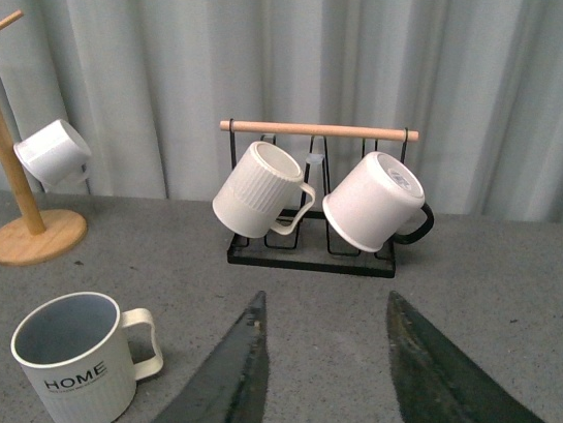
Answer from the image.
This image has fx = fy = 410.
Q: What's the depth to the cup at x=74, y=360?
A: 30.8 cm
